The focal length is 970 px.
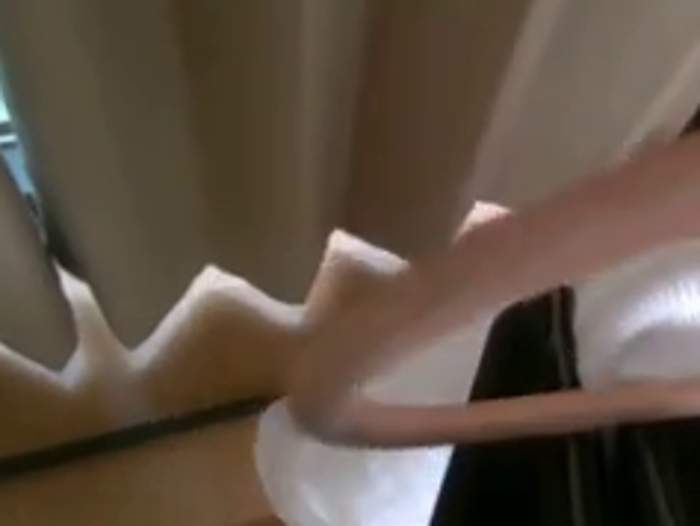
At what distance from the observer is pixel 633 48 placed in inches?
32.25

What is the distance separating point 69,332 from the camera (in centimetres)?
112.0

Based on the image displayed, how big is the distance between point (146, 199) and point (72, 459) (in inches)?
14.26

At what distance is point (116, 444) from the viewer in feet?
3.714

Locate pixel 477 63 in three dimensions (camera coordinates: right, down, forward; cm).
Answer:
(11.4, -17.4, 85.2)

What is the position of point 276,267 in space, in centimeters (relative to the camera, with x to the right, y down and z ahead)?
(-7.8, 0.7, 111.7)

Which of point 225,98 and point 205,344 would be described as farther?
point 205,344

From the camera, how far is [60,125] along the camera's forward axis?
0.790 m

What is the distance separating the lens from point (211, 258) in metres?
1.147

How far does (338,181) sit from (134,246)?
0.214 meters

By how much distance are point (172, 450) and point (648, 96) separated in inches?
26.16

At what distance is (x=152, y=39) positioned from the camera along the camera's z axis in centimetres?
76.0

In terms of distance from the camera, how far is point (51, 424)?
1.141 meters

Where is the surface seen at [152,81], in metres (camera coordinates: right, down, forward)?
(-0.149, -0.140, 0.798)

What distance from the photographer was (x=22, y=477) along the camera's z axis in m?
1.114

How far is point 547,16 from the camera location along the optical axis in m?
0.794

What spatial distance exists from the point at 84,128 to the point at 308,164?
0.730ft

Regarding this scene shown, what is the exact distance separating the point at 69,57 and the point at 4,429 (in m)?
0.562

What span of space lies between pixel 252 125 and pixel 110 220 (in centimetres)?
16.4
